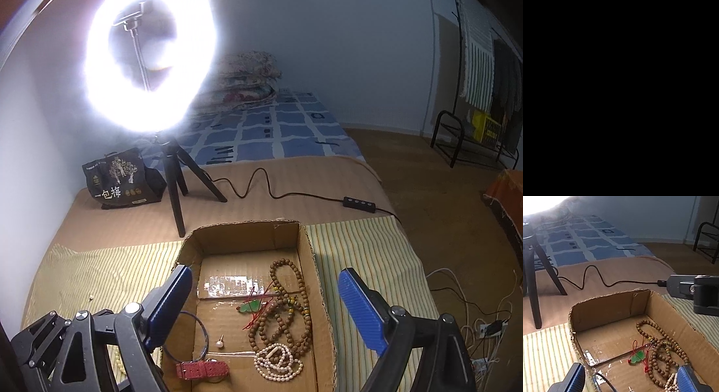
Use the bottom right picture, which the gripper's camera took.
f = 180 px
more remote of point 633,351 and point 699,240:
Point 699,240
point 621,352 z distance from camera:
27.4 centimeters
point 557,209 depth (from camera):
91.6 centimeters
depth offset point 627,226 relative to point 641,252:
95.9 centimeters
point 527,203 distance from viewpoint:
23.4 centimeters
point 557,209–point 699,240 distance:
169.5 centimeters
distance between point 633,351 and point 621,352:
1.8 centimeters
